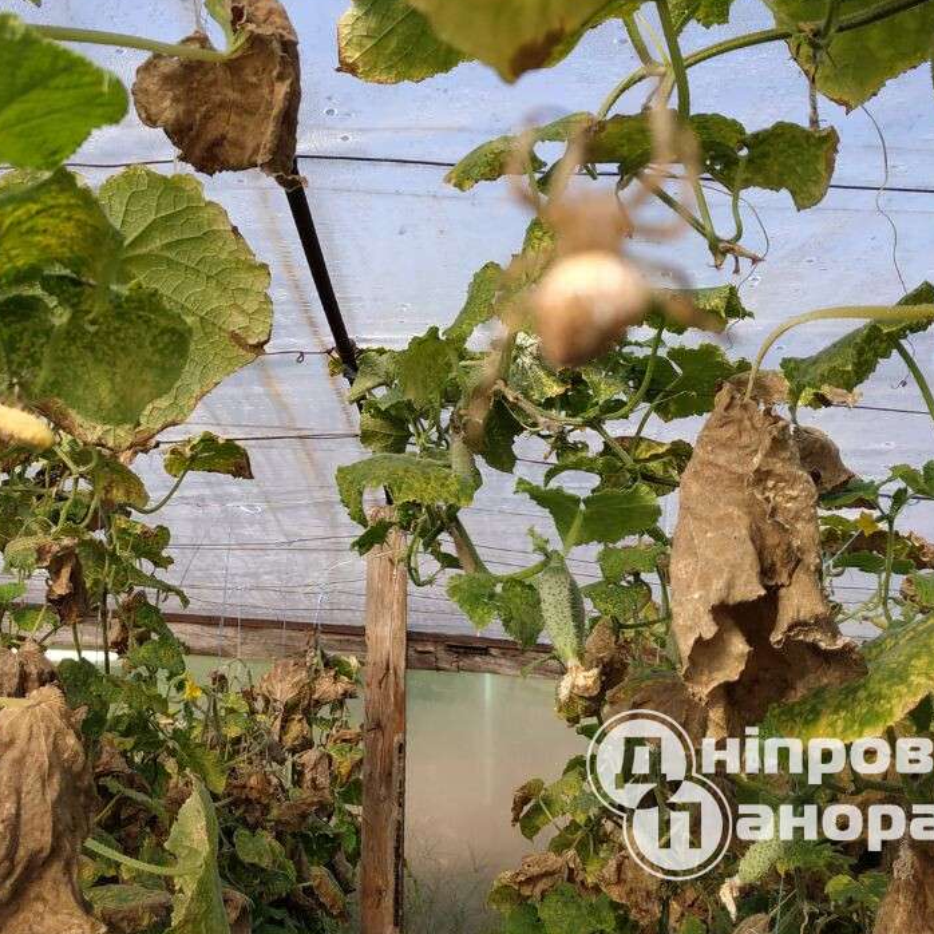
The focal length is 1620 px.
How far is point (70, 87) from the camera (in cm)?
53.1
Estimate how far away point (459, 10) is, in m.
0.40
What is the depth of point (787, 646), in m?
0.73
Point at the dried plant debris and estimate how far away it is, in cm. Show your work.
Position in the image: (751, 570)
Opposite edges: (733, 386), (755, 724)
Span in the image = sqrt((755 - 733)^2 + (724 - 386)^2) = 339 px
True span ≈ 15.0 cm
Distance from the camera = focal length * true span / span in the image = 1620 * 15.0 / 339 = 71.7 cm
